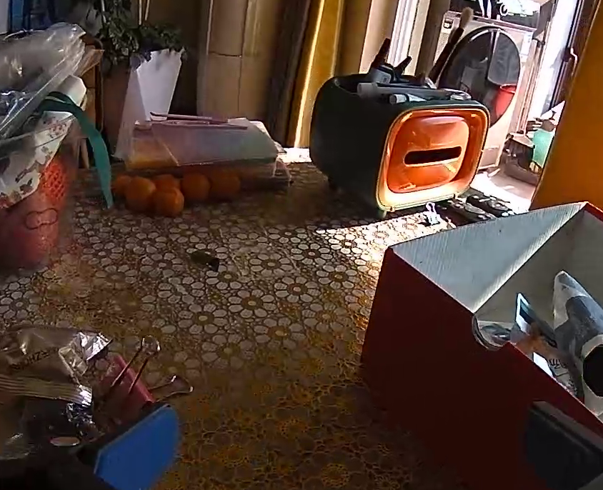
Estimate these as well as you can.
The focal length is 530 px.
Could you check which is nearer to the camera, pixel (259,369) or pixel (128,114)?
pixel (259,369)
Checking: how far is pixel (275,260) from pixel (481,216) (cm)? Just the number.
27.4
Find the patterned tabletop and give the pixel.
(250,346)
